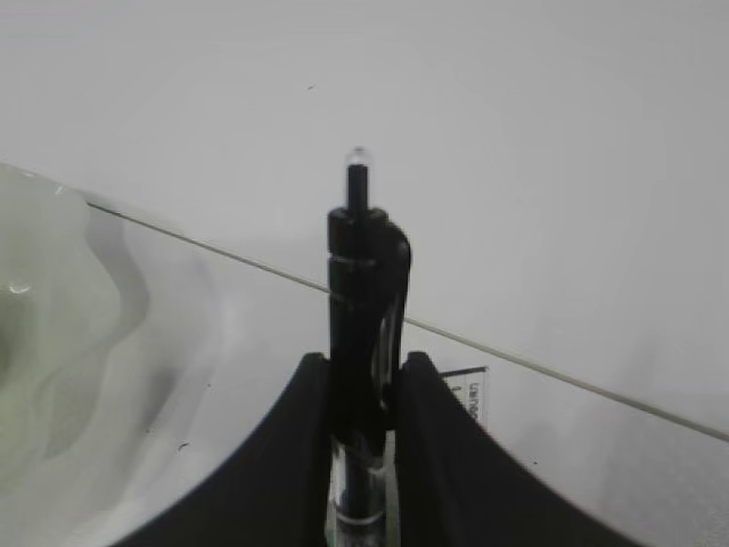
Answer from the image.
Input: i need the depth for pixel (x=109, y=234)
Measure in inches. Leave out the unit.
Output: 13.7
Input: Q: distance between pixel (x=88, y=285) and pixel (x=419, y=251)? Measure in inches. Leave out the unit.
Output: 7.4
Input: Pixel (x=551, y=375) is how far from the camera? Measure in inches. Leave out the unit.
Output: 12.1
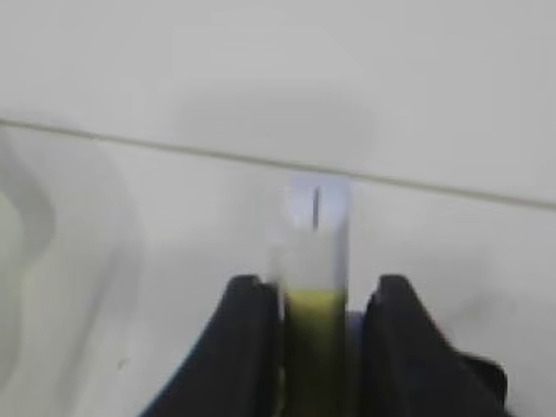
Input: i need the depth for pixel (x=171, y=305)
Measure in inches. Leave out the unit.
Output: 15.1
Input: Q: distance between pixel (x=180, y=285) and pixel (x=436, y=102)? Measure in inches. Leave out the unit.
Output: 6.2
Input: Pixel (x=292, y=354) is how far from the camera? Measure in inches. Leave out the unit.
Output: 4.6
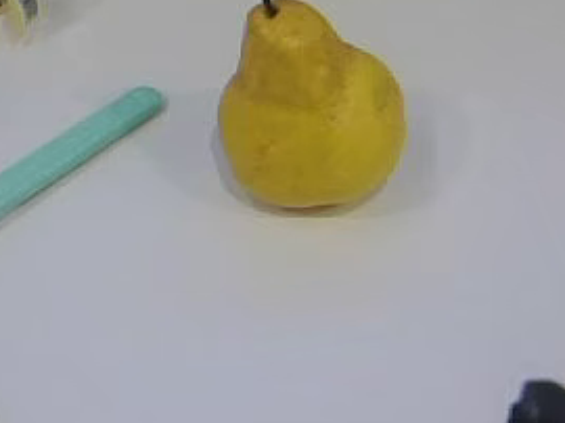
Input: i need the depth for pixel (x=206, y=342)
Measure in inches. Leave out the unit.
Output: 15.1
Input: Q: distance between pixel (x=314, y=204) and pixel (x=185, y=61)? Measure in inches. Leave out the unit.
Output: 4.4
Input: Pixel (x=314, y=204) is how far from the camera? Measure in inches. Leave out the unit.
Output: 16.0
